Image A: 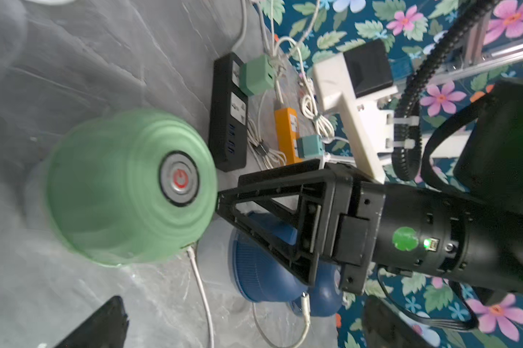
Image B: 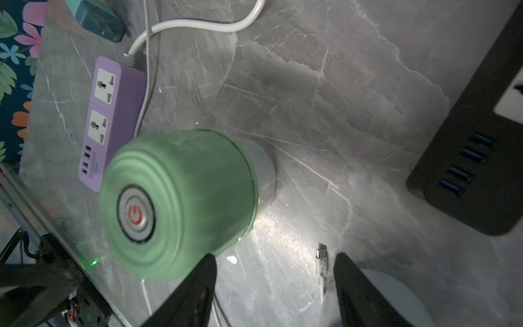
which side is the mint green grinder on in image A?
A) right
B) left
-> B
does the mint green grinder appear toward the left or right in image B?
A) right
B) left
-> B
